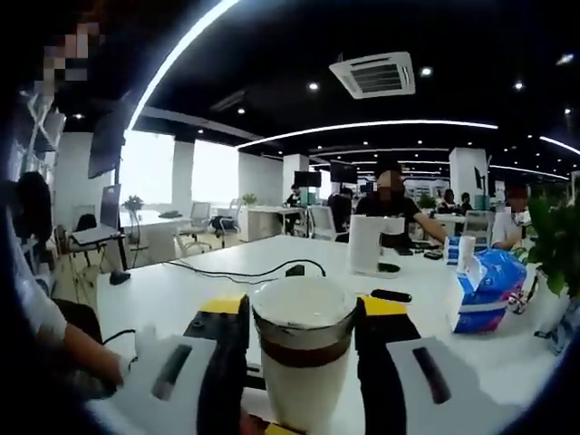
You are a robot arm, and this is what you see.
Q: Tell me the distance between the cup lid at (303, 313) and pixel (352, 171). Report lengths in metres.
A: They're about 3.480 m apart.
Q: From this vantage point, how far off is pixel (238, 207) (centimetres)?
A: About 336.8 cm.
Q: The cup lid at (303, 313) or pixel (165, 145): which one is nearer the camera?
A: The cup lid at (303, 313) is the nearer one.
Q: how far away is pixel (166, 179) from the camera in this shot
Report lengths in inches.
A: Approximately 156.8 in.
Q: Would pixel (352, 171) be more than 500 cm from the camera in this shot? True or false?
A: false
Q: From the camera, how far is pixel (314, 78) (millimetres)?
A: That's 2585 mm.
